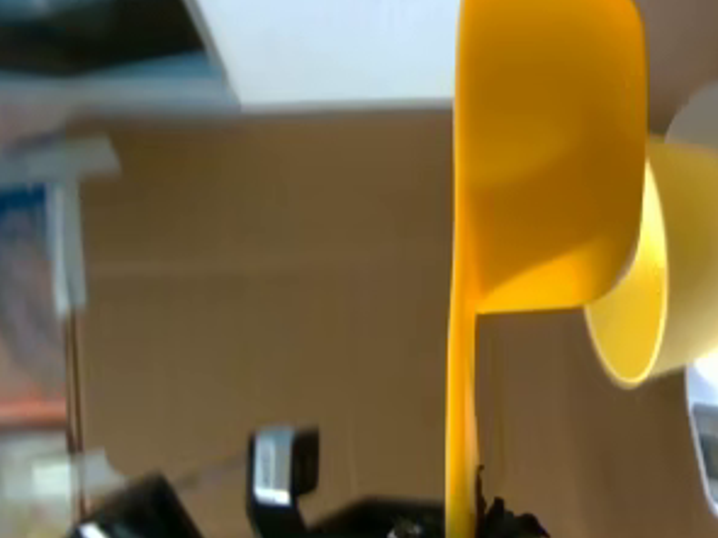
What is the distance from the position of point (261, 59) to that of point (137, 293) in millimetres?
381

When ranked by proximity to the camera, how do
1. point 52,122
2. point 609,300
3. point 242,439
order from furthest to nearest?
point 52,122, point 242,439, point 609,300

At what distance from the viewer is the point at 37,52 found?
120.6 cm

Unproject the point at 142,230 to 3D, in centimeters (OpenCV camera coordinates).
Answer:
(-30.7, -5.5, 118.0)

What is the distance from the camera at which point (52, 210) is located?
3.912 feet

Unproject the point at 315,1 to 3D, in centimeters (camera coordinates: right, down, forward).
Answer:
(-4.5, -28.9, 87.8)

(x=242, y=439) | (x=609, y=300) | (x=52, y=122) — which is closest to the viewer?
(x=609, y=300)

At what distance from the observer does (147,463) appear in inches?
44.90

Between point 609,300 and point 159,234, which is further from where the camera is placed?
point 159,234

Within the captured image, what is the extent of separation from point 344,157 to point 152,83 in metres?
0.301

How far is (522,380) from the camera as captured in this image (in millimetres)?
961

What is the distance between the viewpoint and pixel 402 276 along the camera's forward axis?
115.7cm

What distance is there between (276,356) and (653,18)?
77.1 cm

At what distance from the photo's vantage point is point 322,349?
114.7 centimetres

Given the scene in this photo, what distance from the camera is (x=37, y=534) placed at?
3.733 feet

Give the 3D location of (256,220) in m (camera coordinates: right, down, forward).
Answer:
(-0.144, -0.069, 1.172)

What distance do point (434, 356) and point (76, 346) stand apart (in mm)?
508

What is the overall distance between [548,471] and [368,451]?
0.341m

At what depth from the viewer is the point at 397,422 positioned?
113.4 centimetres

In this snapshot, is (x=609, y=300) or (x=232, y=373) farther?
(x=232, y=373)

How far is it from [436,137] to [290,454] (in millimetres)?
794

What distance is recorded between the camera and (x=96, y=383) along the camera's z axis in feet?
3.794
